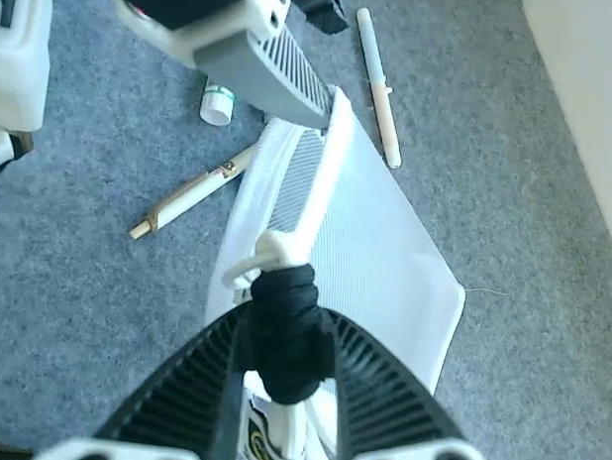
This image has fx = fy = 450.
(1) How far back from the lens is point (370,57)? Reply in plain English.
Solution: The z-distance from the camera to point (370,57) is 362 mm.
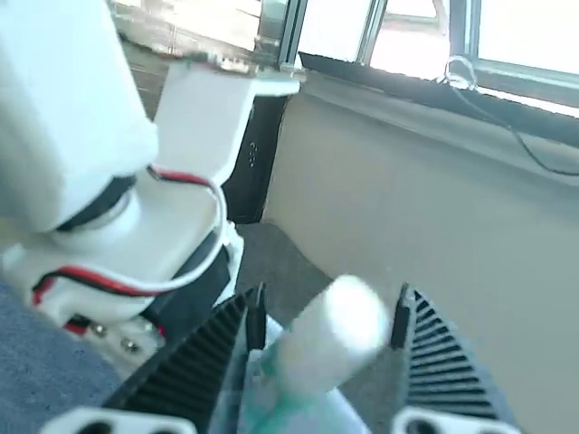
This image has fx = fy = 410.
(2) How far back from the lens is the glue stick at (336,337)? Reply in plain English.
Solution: The z-distance from the camera to the glue stick at (336,337) is 111 mm.
